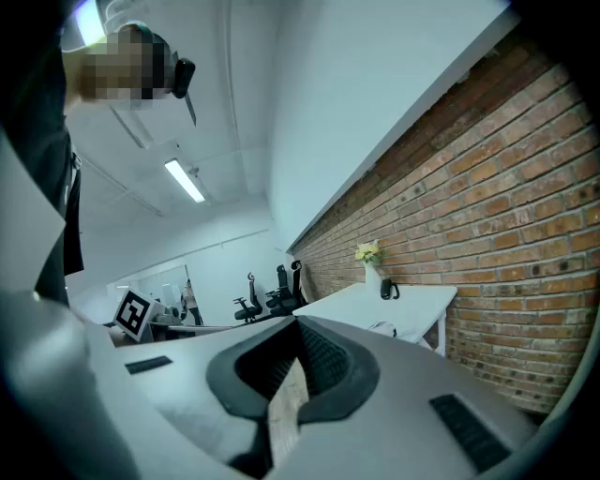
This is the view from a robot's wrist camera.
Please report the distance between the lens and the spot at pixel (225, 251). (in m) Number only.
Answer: 2.88
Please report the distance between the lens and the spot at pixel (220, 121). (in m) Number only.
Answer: 1.40
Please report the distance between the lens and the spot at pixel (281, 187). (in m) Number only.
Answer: 1.96
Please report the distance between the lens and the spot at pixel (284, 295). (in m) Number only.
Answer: 2.76
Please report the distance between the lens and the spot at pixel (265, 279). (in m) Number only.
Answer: 2.98
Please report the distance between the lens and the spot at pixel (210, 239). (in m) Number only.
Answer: 2.84
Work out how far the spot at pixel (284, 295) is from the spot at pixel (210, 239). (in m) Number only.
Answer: 2.03
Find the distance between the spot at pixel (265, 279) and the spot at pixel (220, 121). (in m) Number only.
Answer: 2.92
